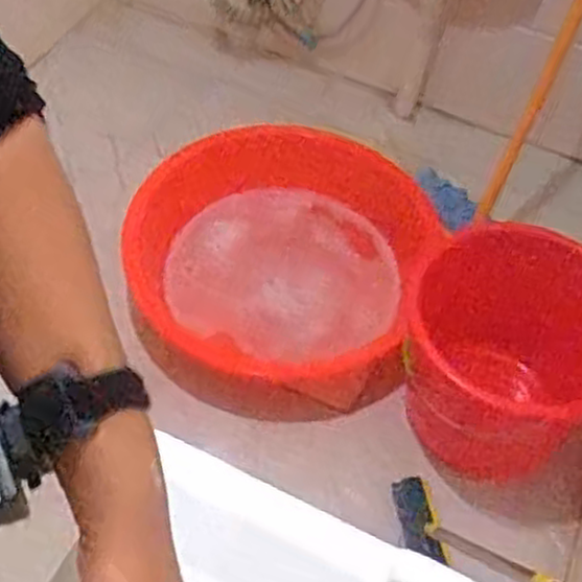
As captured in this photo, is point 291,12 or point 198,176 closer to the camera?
point 198,176

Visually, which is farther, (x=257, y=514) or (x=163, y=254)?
(x=163, y=254)

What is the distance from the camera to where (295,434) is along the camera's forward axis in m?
1.472

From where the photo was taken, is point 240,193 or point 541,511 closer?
point 541,511

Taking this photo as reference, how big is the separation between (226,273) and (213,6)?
740 mm

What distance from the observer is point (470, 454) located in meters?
1.358

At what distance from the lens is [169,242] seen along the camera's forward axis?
5.363 ft

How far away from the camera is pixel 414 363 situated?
1386mm

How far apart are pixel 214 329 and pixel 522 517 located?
66.9cm

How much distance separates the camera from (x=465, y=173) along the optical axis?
1870 mm

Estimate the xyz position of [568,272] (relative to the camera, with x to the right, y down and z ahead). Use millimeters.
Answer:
(462, -32, 1333)

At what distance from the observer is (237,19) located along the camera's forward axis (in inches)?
77.89

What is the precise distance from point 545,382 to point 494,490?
0.703 feet

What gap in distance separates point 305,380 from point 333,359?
6.5cm

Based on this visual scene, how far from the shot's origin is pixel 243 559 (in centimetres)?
55.0

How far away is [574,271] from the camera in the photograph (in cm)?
132.7

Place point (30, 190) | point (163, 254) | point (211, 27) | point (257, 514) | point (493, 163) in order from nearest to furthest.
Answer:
1. point (30, 190)
2. point (257, 514)
3. point (163, 254)
4. point (493, 163)
5. point (211, 27)

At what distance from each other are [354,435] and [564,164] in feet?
2.835

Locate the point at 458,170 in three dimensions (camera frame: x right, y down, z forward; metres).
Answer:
(0.393, -0.283, 1.871)

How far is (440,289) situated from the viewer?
59.59 inches

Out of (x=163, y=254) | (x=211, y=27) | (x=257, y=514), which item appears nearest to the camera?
(x=257, y=514)

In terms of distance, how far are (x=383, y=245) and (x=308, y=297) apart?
18.8 centimetres

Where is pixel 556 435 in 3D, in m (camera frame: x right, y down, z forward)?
(0.440, 0.238, 1.345)
